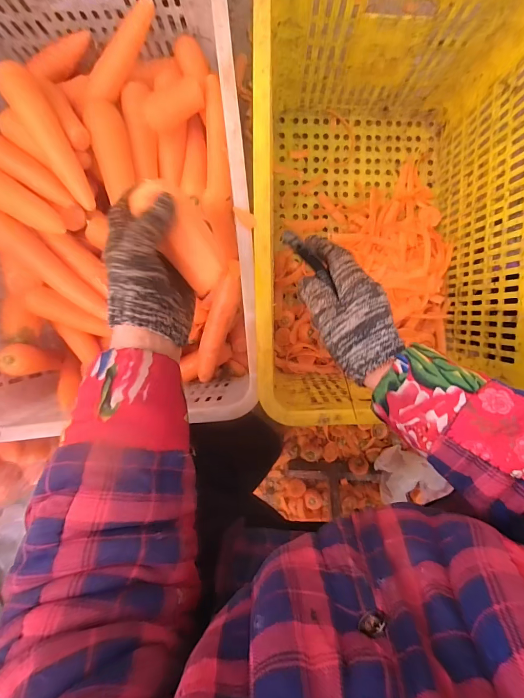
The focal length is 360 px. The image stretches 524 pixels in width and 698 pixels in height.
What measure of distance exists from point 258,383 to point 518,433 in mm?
265

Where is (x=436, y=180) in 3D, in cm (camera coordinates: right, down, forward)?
(34.0, -32.3, 65.5)

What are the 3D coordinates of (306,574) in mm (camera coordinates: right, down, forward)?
(28, 134, 209)

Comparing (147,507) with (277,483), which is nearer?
(147,507)

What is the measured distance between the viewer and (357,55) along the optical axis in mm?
515

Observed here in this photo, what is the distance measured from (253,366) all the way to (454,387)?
22.9 cm

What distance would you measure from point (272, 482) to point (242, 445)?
0.239 metres

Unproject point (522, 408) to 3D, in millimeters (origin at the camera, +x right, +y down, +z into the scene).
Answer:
(195, 45, 249)

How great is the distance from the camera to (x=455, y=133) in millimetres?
593

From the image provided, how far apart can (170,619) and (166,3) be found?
63.8 centimetres

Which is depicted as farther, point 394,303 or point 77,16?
point 394,303

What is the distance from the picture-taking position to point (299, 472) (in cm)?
72.2

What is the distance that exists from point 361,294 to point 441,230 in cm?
47.5

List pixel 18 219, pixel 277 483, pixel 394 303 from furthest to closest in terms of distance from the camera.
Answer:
pixel 277 483 > pixel 394 303 > pixel 18 219

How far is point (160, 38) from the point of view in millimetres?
501

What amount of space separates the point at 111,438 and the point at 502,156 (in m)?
0.598

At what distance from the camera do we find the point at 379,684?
0.149 meters

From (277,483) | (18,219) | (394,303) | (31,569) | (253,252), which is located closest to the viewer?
(31,569)

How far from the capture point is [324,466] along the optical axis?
2.316ft

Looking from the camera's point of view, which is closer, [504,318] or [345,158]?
[504,318]

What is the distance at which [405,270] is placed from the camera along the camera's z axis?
611mm

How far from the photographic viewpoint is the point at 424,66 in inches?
20.75

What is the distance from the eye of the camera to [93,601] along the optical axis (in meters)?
0.223
